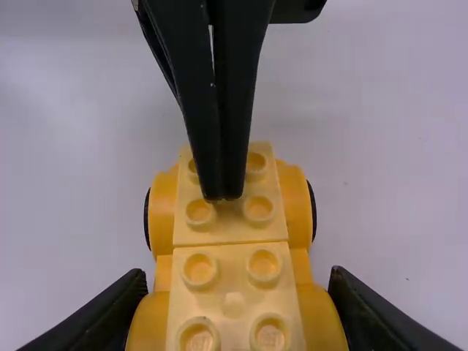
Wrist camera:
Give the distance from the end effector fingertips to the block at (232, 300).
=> I'd put it at 2.8 cm.
